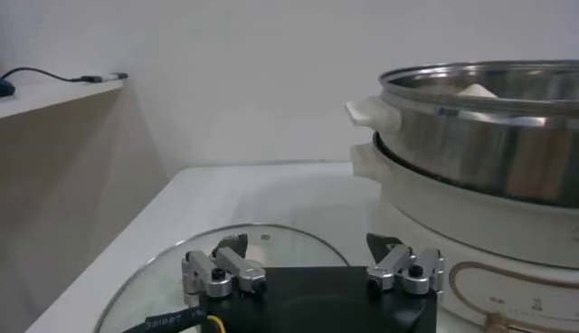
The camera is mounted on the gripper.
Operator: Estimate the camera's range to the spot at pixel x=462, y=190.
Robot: 23.9 centimeters
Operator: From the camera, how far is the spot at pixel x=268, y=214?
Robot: 49.6 centimeters
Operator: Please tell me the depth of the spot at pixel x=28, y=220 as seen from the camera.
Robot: 78.8 centimeters
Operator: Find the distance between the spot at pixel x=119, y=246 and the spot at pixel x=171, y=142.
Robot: 30.3 centimeters
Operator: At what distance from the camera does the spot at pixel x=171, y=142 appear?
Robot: 68.9 centimeters
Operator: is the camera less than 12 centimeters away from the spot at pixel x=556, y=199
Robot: no
